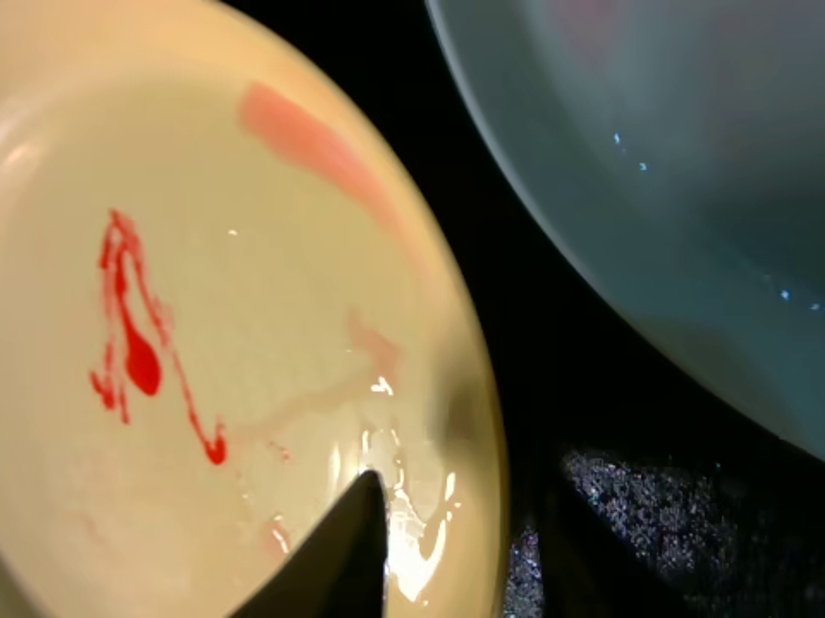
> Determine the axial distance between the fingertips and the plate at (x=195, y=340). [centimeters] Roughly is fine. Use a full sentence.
The along-axis distance from the fingertips to the plate at (x=195, y=340) works out to 3 centimeters.
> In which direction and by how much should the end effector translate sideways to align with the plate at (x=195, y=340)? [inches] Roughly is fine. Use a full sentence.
Measured sideways from the fingers, the position of the plate at (x=195, y=340) is 2 inches to the left.
